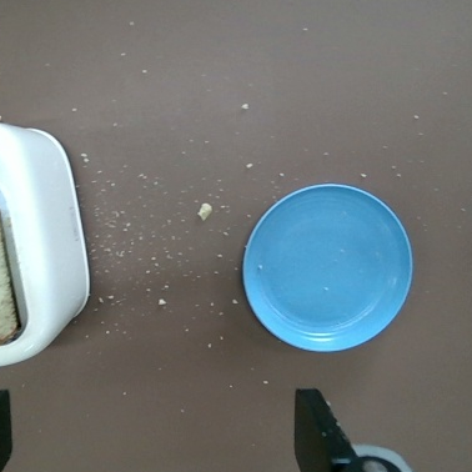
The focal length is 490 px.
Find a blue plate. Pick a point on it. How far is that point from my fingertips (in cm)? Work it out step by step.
Where the fingertips would meet: at (154, 399), depth ≈ 16.4 cm
Blue plate: at (326, 267), depth ≈ 57.8 cm
Ahead = object depth − fingertip depth = 57.8 − 16.4 = 41.4 cm
Right of the fingertips ≈ 17.9 cm
Down from the fingertips ≈ -0.1 cm
Distance = √(ahead² + right² + down²) = √(41.4² + 17.9² + (-0.1)²) = 45.1 cm
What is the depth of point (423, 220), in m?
0.579
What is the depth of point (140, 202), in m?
0.579
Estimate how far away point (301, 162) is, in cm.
57.4
